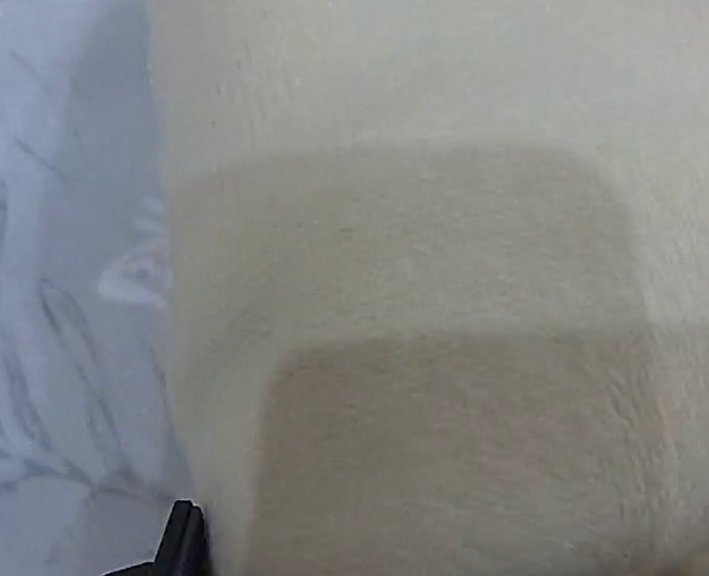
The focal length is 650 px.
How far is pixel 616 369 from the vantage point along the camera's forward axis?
0.094 m

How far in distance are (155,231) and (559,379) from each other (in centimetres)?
16.2

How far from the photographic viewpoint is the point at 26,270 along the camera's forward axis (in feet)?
0.645

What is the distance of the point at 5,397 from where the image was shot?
0.572ft

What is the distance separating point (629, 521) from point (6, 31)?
0.300 metres

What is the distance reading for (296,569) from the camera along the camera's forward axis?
81 mm

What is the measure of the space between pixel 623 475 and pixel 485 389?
25mm

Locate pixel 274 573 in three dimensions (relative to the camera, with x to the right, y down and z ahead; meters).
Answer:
(-0.010, 0.039, 0.083)

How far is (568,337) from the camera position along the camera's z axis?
0.313ft

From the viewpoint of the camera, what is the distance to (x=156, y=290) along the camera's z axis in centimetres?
20.6

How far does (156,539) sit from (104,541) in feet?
0.049

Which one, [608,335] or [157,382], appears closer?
[608,335]

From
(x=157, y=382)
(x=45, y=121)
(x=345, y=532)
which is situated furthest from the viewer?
(x=45, y=121)

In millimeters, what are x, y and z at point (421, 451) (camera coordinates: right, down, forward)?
(9, 22, 86)

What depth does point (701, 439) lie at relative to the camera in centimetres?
9.1

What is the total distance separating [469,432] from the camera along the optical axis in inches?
3.43

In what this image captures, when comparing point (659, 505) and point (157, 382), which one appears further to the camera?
point (157, 382)
